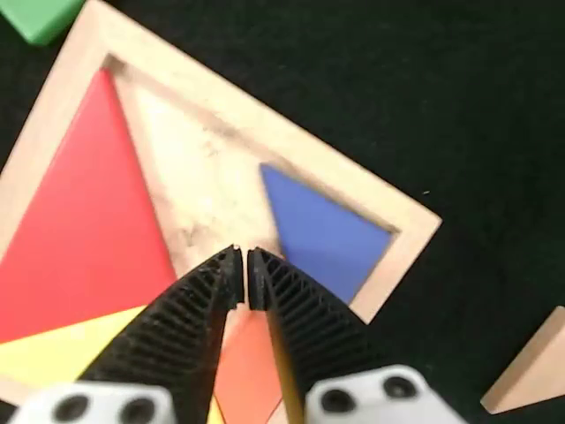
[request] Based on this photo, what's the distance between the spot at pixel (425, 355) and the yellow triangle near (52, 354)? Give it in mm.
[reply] 132
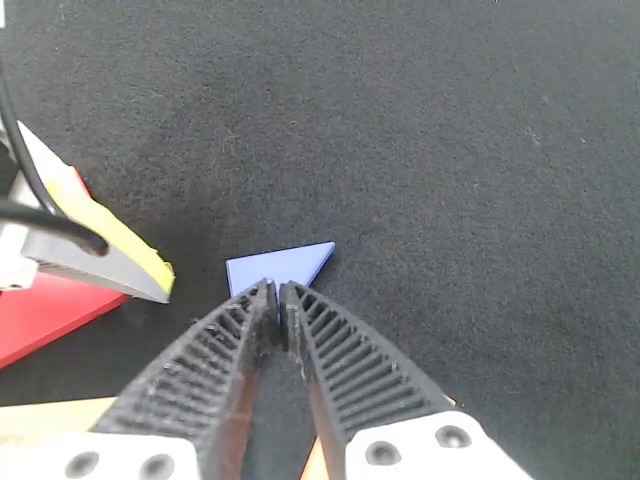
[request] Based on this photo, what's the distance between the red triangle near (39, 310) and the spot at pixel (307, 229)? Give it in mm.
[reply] 115
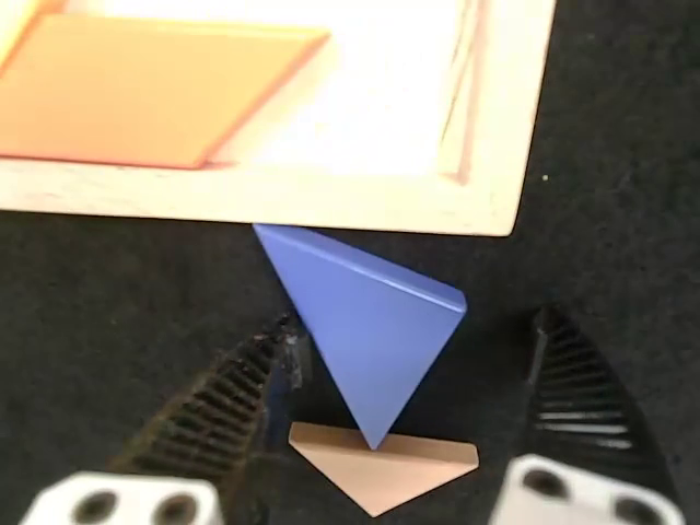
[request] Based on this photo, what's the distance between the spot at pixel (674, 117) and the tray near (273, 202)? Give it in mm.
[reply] 82
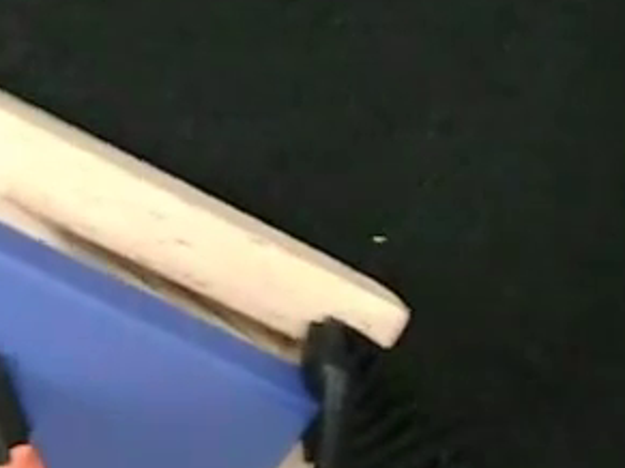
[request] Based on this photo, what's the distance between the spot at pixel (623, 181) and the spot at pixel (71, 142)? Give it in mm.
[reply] 77
